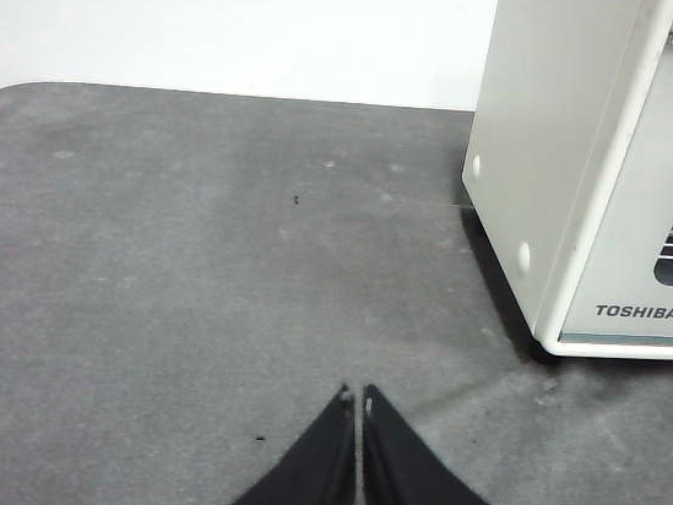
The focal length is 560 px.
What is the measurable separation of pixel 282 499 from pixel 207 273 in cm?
29.5

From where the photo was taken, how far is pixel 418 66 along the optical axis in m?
0.67

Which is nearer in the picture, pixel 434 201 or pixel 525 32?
pixel 525 32

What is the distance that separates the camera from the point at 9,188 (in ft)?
1.46

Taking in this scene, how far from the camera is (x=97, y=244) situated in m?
0.38

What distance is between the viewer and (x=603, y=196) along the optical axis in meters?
0.23

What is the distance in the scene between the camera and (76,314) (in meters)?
0.32

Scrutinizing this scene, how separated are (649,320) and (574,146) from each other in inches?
3.73

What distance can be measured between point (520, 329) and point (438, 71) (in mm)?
428

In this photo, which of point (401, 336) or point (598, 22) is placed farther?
point (401, 336)

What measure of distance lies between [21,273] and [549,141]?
314mm

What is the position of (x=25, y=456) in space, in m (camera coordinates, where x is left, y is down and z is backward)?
(0.131, 0.086, -0.239)

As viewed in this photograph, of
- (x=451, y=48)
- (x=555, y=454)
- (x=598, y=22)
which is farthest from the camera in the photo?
(x=451, y=48)

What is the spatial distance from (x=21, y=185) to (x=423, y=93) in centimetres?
44.6

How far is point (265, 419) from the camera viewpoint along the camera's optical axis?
262 mm

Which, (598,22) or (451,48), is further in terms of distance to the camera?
(451,48)

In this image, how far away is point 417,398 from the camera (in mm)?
277

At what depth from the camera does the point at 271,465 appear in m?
0.24

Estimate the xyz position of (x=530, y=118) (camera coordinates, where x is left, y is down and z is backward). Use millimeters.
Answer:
(-105, -73, -301)

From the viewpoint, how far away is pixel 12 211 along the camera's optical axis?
414 mm

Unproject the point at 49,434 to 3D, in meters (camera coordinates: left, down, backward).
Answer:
(0.126, 0.080, -0.249)

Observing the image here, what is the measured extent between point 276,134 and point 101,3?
251 mm

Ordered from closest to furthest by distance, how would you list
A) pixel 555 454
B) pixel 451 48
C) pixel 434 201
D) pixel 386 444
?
pixel 386 444, pixel 555 454, pixel 434 201, pixel 451 48
